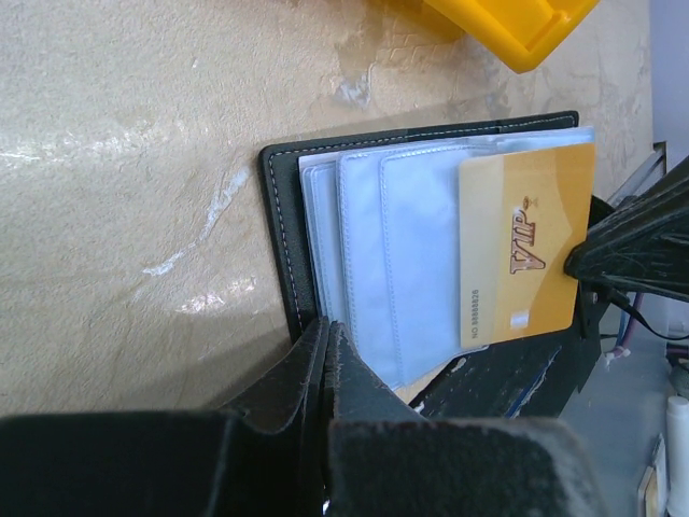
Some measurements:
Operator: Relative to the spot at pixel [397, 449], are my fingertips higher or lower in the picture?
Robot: higher
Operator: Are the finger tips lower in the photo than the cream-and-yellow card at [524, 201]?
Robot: yes
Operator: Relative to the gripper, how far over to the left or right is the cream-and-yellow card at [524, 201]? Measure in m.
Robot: right: 0.08 meters
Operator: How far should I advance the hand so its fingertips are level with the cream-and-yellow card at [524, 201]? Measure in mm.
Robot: approx. 45 millimeters
